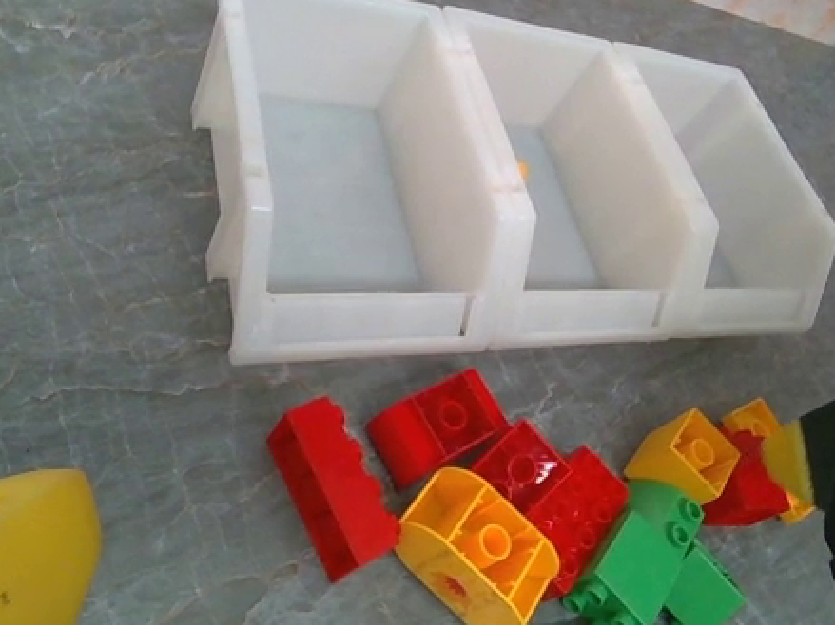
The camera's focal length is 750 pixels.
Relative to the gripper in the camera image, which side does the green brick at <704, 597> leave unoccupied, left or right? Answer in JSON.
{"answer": "left"}
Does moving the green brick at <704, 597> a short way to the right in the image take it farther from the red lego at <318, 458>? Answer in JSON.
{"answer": "yes"}
